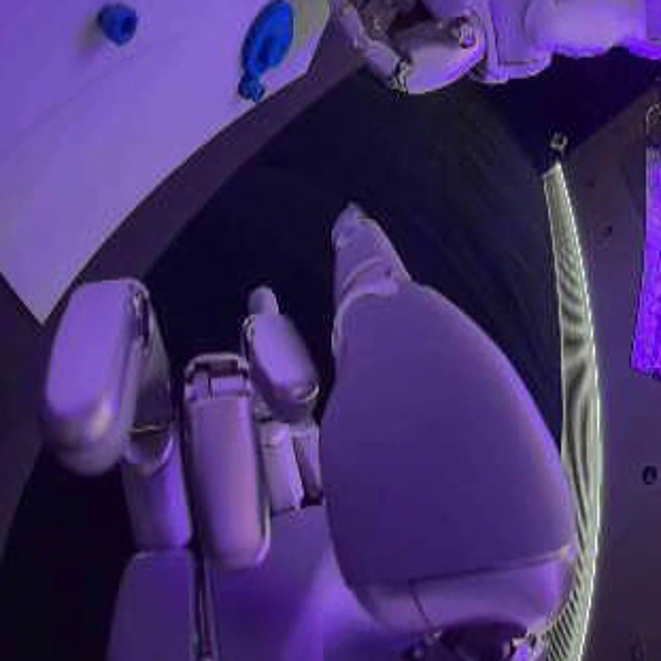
closer one (pixel [141, 164], pixel [130, 83]): pixel [130, 83]
depth to pixel [109, 209] (mm): 166
z offset pixel [156, 149] from pixel [117, 111] (mm): 60
